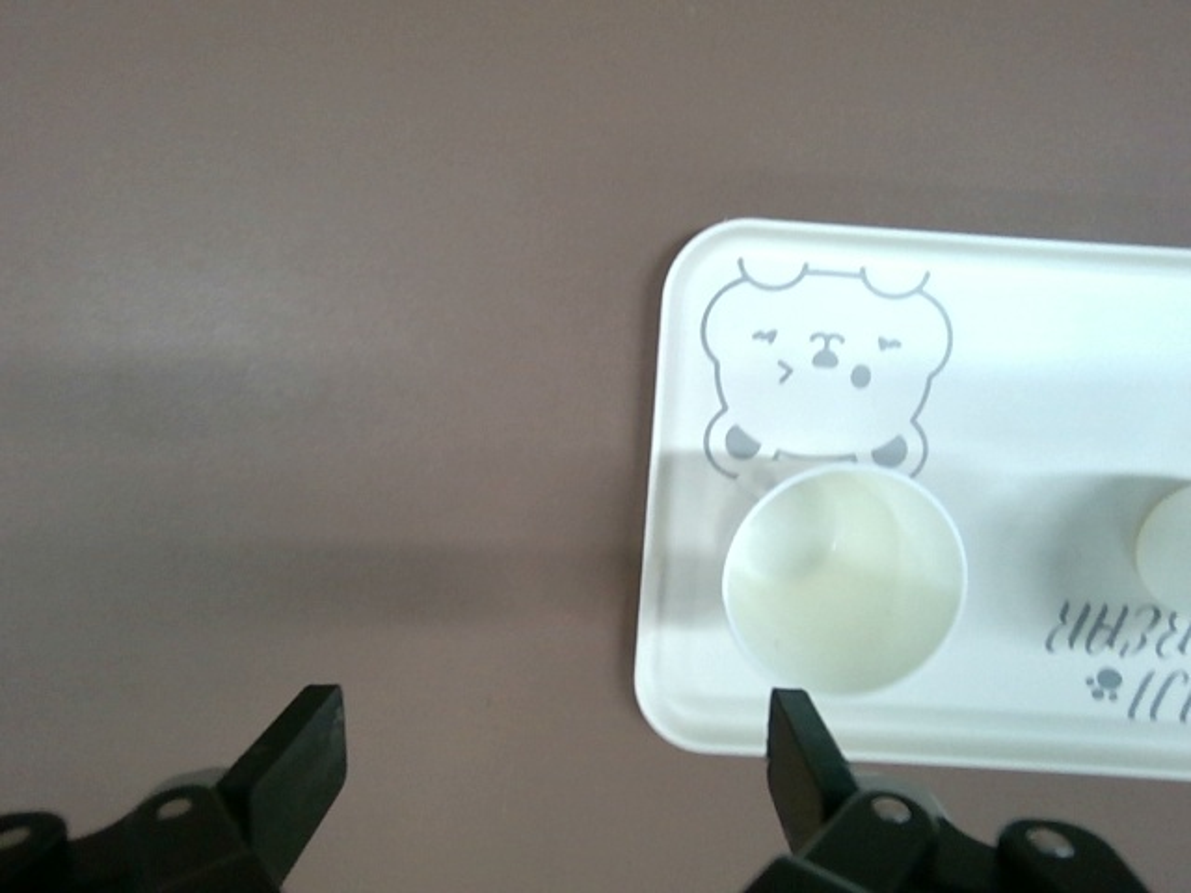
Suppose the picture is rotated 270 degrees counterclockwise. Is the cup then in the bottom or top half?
bottom
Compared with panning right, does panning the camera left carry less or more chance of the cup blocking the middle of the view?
less
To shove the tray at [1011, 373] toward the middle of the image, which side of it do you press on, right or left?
right
